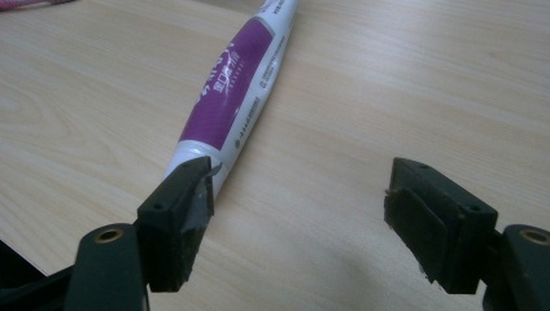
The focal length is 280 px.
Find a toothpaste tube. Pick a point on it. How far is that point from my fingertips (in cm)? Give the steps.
Where the fingertips would meet: pixel (296, 177), depth ≈ 11.2 cm
Toothpaste tube: pixel (234, 95), depth ≈ 15.6 cm
Ahead = object depth - fingertip depth = 15.6 - 11.2 = 4.4 cm
Right of the fingertips ≈ -3.1 cm
Down from the fingertips ≈ -4.2 cm
Total distance = √(ahead² + right² + down²) = √(4.4² + (-3.1)² + (-4.2)²) = 6.8 cm
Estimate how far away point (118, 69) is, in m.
0.219
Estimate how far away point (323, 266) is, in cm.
13.0
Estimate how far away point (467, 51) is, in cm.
20.0
